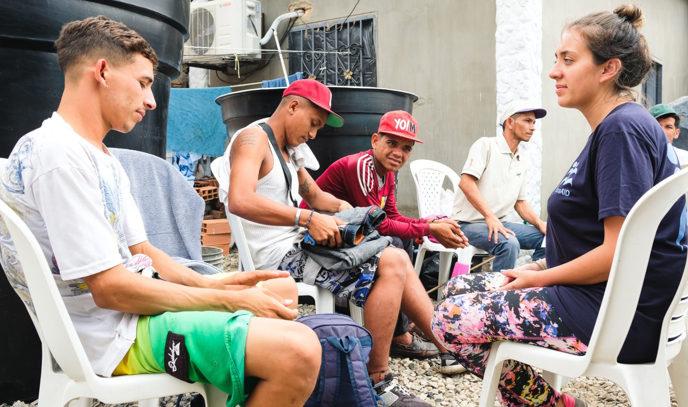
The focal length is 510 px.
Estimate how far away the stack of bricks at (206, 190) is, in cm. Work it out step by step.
Edge pixels: (193, 185), (218, 185)
True size ≈ 29.7 cm
Size in pixels = 218 - 193 = 25 px
Distance from the camera = focal length * true size / size in pixels = 510 * 29.7 / 25 = 605.9 cm
